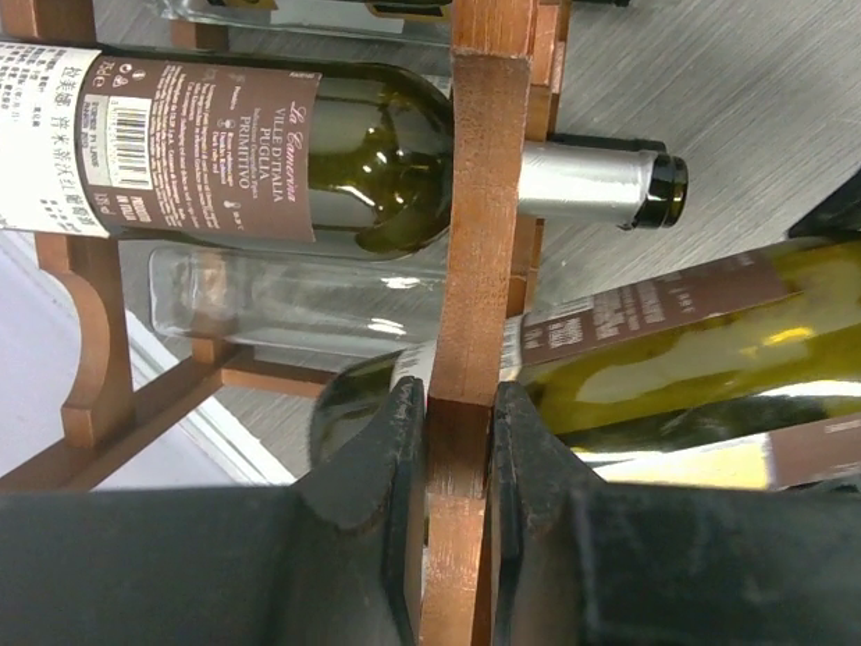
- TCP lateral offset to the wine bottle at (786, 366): 9.0 cm right
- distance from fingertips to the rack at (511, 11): 8.5 cm
